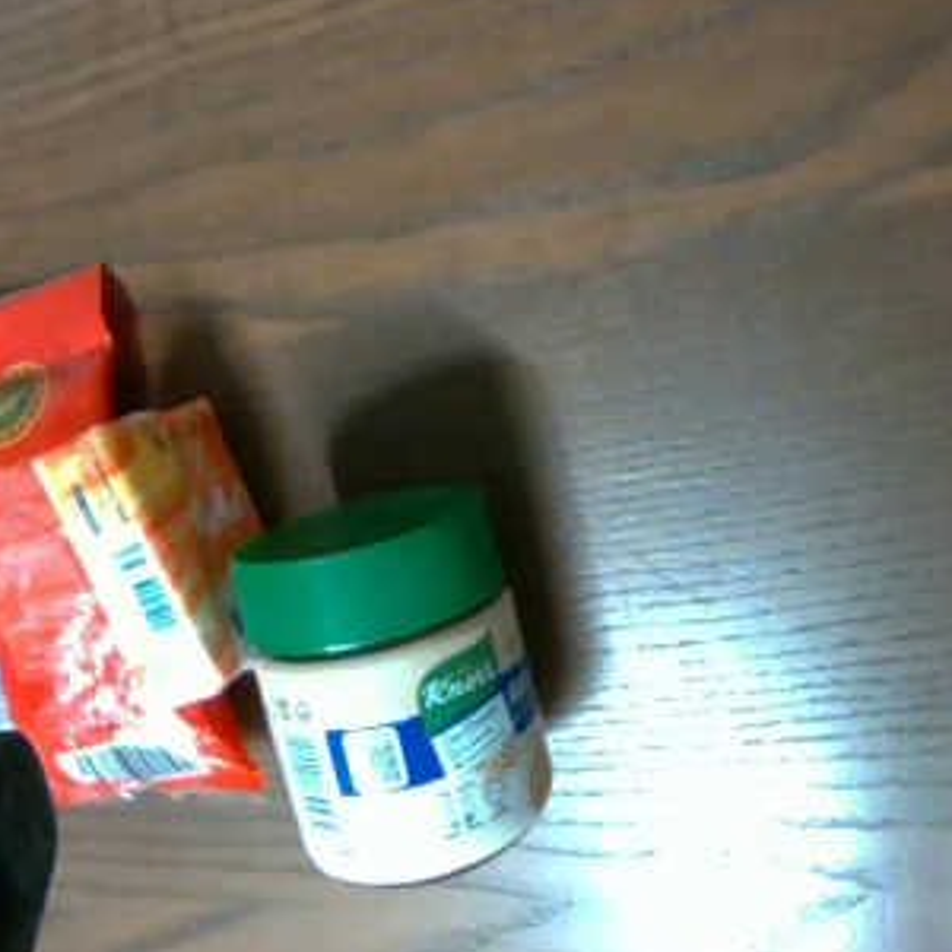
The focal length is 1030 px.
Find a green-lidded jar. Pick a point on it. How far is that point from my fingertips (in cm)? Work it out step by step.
Where the fingertips would meet: at (540, 802), depth: about 9.5 cm
Green-lidded jar: at (372, 591), depth: about 23.2 cm
Ahead = object depth - fingertip depth = 23.2 - 9.5 = 13.7 cm
Right of the fingertips: about -3.8 cm
Down from the fingertips: about 0.3 cm
Straight-line distance = sqrt(ahead^2 + right^2 + down^2) = sqrt(13.7^2 + (-3.8)^2 + 0.3^2) = 14.2 cm
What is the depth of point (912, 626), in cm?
26.1
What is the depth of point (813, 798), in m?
0.278
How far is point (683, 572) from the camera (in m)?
0.275
